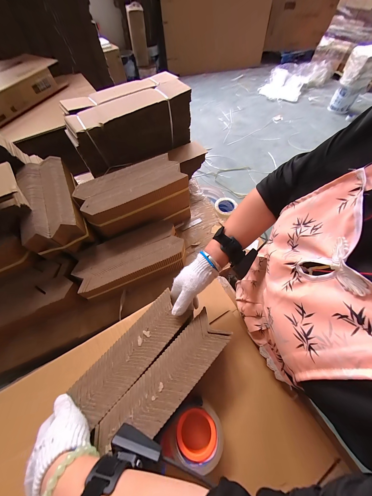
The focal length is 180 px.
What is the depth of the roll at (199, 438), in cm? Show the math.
Endpoints: (193, 404), (204, 476)
True size ≈ 13.8 cm
Apparent size = √((204 − 193)² + (476 − 404)²) = 73 px
Distance from the camera = focal length × true size ÷ apparent size = 180 × 13.8 ÷ 73 = 34.0 cm
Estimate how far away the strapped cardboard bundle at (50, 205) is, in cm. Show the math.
Endpoints: (51, 156), (51, 251)
True size ≈ 31.7 cm
Apparent size = 251 − 156 = 95 px
Distance from the camera = focal length × true size ÷ apparent size = 180 × 31.7 ÷ 95 = 60.1 cm
